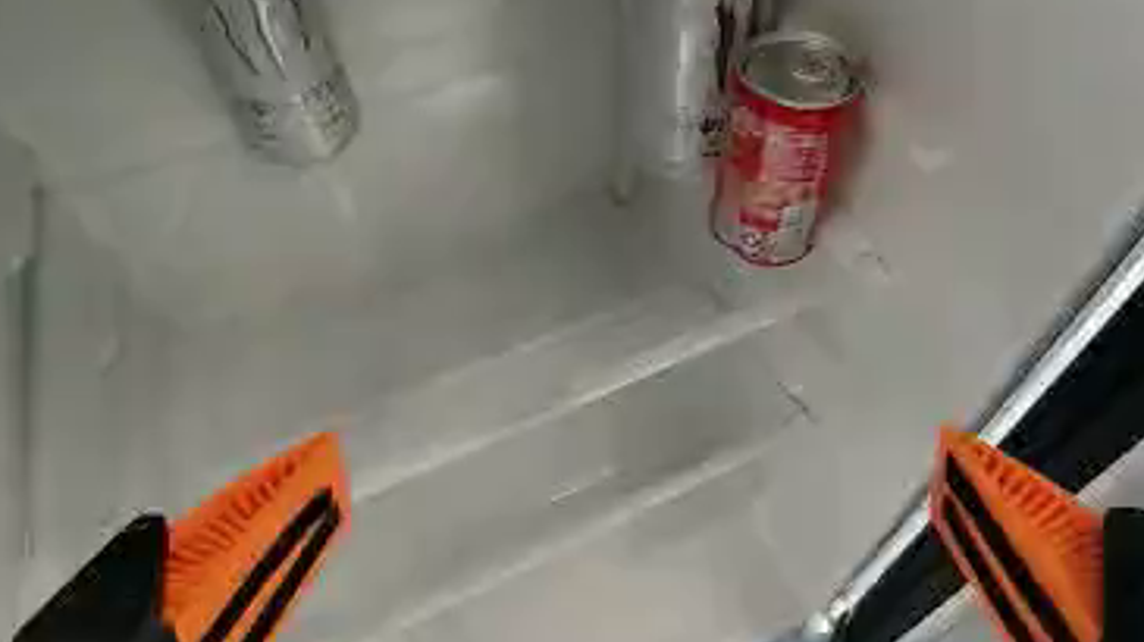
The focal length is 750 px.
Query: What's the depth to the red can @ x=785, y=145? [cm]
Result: 31.5 centimeters
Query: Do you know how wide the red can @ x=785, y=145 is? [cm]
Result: 5.1 centimeters
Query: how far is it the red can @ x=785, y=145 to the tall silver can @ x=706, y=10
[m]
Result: 0.071 meters
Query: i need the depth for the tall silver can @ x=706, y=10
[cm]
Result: 33.0 centimeters
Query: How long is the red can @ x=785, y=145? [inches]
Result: 4.4 inches
